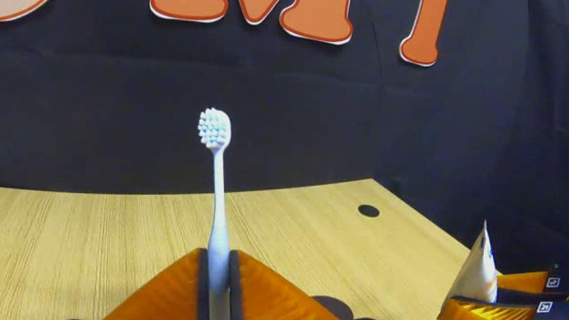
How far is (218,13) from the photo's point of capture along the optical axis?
16.11 inches

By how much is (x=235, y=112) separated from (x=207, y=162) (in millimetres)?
136

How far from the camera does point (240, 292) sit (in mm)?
100

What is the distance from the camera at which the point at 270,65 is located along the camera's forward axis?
0.512 meters

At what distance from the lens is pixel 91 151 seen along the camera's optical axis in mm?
457

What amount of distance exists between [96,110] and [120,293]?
13.75 inches

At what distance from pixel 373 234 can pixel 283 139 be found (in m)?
0.321

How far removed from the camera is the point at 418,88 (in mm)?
736

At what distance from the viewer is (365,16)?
528 millimetres

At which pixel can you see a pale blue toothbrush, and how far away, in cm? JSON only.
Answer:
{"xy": [220, 239], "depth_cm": 13.1}

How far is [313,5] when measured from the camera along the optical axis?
18.41 inches

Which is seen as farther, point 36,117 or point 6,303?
point 36,117

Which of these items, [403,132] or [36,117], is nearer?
[36,117]

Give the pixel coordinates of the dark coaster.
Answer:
(335, 308)

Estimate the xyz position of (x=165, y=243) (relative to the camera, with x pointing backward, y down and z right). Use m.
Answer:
(-0.474, 0.177, -0.203)

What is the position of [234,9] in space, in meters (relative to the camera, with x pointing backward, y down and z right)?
(-0.419, -0.281, -0.072)

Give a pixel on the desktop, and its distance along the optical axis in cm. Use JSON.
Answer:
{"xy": [44, 256], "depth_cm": 33.7}

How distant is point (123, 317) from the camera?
6.9cm

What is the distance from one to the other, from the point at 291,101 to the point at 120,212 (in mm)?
427

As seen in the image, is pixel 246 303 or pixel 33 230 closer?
pixel 246 303
